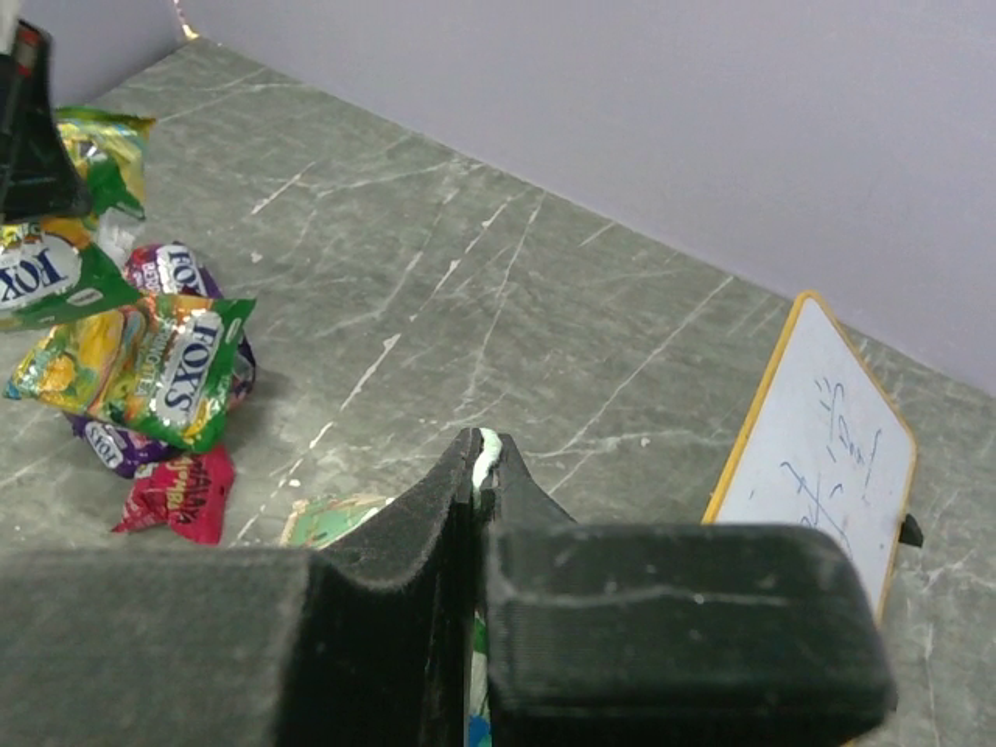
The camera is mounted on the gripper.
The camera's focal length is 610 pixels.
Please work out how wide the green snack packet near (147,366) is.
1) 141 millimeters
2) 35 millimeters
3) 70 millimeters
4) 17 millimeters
1) 141 millimeters

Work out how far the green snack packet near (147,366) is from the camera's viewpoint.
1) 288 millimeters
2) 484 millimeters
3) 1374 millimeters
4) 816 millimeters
2) 484 millimeters

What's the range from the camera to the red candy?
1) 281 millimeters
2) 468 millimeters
2) 468 millimeters

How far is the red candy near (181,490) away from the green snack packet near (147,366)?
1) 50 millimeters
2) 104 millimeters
2) 104 millimeters

